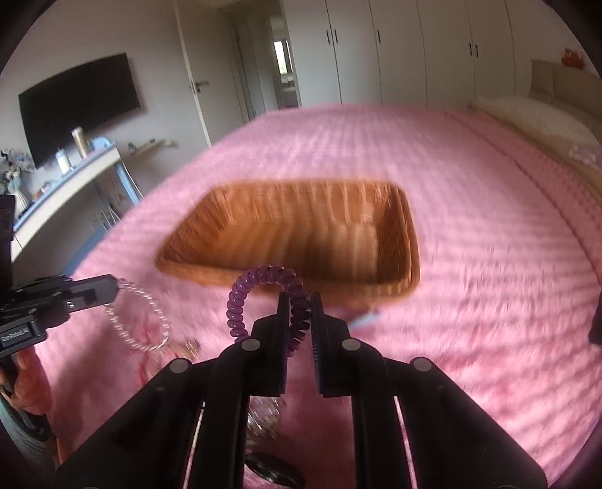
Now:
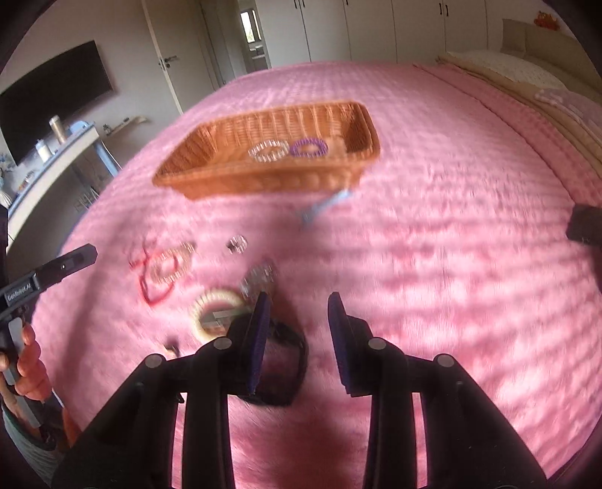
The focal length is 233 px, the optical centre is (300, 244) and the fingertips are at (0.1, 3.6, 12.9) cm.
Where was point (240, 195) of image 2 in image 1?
[253, 293]
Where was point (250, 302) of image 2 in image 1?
[253, 435]
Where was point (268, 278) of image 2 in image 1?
[274, 411]
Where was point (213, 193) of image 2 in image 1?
[223, 284]
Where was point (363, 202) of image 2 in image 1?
[389, 327]
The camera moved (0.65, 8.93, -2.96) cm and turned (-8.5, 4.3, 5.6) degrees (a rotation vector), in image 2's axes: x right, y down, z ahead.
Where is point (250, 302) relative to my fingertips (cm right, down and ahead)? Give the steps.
In image 1: (253, 435)
Lens distortion: too large to triangulate
Depth by eye ≈ 19.6 cm
Right of the camera ≈ -4.3 cm
Down from the camera ≈ 5.1 cm
Offset = (right, down, depth) - fingertips = (-4.3, 5.1, 19.6) - (0.1, 3.6, 12.9) = (-4.4, 1.5, 6.7) cm
Between the fingers? no
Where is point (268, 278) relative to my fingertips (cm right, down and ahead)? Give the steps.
In image 1: (274, 411)
Lens distortion: too large to triangulate
Depth by eye ≈ 20.9 cm
Right of the camera = (x - centre x) × depth / focal length = (268 - 300) × 20.9 / 233 = -2.9 cm
Down from the camera = (y - centre y) × depth / focal length = (278 - 244) × 20.9 / 233 = 3.0 cm
Offset = (right, down, depth) - fingertips = (-2.9, 3.0, 20.9) - (0.1, 3.6, 12.9) = (-3.0, -0.6, 8.0) cm
Between the fingers? no
